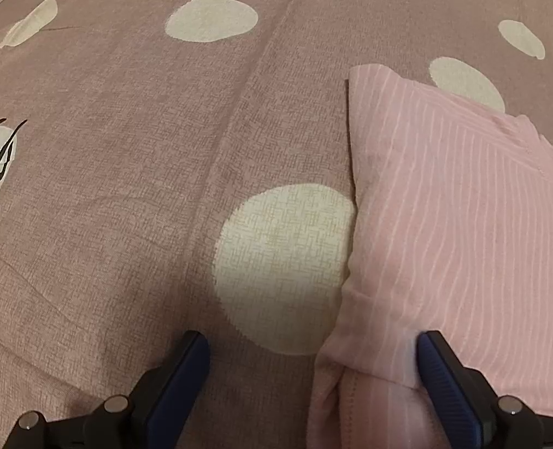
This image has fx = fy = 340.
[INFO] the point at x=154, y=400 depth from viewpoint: 0.07 meters
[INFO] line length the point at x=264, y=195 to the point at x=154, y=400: 0.09 meters
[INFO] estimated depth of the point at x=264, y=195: 0.14 meters
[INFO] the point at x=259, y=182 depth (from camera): 0.14 meters
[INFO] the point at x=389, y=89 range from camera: 0.17 meters
